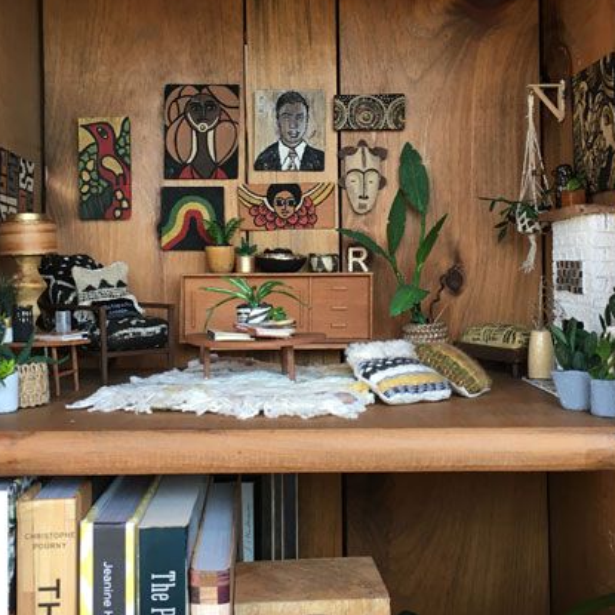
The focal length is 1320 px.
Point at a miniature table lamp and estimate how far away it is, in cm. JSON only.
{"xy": [27, 252], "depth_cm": 71.5}
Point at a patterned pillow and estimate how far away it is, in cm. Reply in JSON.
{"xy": [396, 372], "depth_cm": 65.4}
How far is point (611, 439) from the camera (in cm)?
58.3
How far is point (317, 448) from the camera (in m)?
0.58
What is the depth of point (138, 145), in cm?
81.6
